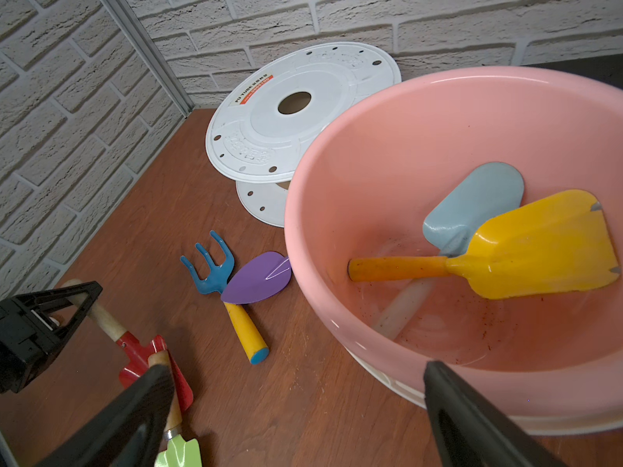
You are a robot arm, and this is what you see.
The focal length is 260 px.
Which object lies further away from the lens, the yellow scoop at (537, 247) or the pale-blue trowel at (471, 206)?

The pale-blue trowel

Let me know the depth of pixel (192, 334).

~36.4 centimetres

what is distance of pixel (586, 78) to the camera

~17.5 centimetres

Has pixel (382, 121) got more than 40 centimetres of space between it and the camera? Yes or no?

No

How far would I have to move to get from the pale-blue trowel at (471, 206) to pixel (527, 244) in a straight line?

~6.3 centimetres

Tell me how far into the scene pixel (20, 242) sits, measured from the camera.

~51.2 centimetres

